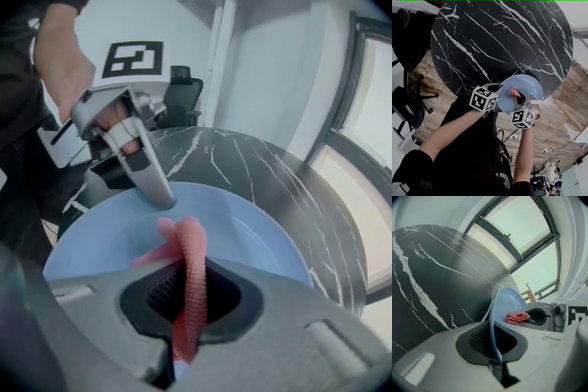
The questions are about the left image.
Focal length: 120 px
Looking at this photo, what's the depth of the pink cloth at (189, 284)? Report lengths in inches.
2.8 inches

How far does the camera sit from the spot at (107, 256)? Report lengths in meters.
0.097 meters

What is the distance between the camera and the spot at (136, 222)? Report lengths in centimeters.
12.8 centimeters

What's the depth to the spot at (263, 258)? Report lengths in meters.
0.109 meters

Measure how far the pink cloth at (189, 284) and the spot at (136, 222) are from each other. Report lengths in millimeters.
93 millimeters

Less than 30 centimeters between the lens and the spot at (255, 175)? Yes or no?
Yes

